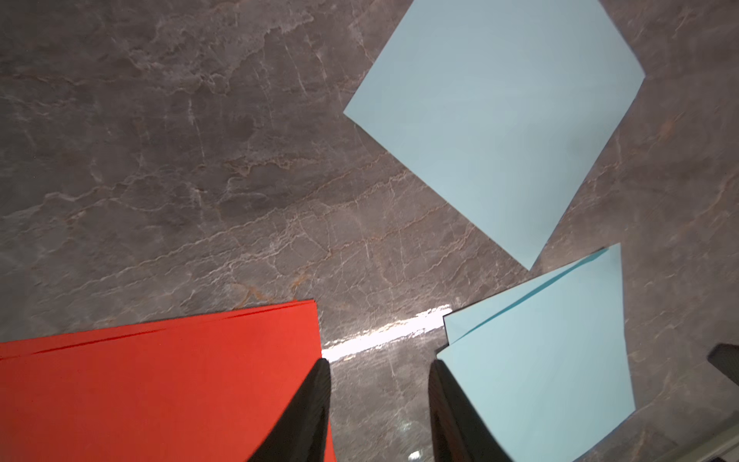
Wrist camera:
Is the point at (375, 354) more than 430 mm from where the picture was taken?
no
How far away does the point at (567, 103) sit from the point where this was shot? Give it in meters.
It's about 0.204 m away.
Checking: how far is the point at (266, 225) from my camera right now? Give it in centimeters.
15.9 cm from the camera.
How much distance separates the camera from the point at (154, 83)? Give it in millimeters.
135 mm.
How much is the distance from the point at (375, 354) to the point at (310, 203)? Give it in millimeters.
It comes to 114 mm.
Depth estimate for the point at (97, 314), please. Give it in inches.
5.6 in or so.
